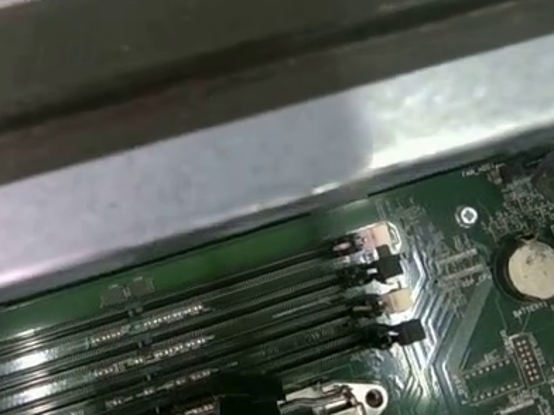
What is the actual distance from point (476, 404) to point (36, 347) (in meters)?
0.146

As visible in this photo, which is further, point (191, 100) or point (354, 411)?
point (354, 411)

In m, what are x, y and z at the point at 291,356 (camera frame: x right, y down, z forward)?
(0.004, 0.048, 0.185)

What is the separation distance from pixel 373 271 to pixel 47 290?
10.5 cm

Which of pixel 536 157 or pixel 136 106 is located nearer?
pixel 136 106

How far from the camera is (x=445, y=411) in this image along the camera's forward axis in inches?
7.63

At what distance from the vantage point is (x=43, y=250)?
0.036 meters

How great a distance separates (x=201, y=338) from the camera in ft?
0.594

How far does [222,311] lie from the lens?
18.4 cm

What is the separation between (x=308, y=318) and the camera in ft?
0.617

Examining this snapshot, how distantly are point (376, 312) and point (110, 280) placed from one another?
0.086 meters

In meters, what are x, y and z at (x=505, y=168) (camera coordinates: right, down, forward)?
(0.082, -0.014, 0.211)

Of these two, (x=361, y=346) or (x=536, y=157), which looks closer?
(x=361, y=346)

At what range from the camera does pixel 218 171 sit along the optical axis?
39 mm

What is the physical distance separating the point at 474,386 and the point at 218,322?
8.9 cm

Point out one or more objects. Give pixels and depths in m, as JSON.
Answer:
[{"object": "coin battery", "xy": [533, 266], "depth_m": 0.201}]

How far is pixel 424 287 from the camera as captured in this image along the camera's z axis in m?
0.199

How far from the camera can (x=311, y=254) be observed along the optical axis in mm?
191
